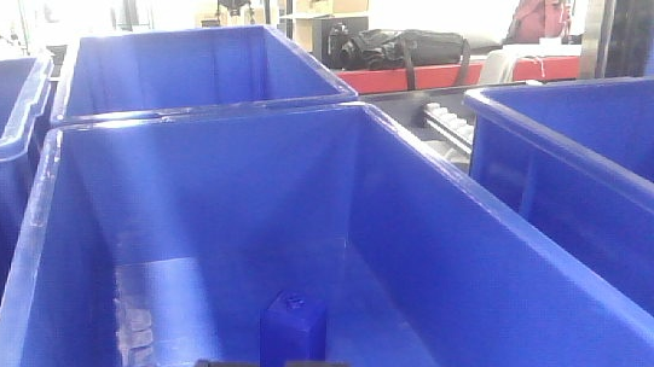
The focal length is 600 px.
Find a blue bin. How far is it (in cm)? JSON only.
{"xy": [144, 75], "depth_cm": 105.7}
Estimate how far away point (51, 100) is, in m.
0.70
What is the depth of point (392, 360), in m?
0.55
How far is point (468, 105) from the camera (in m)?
0.69
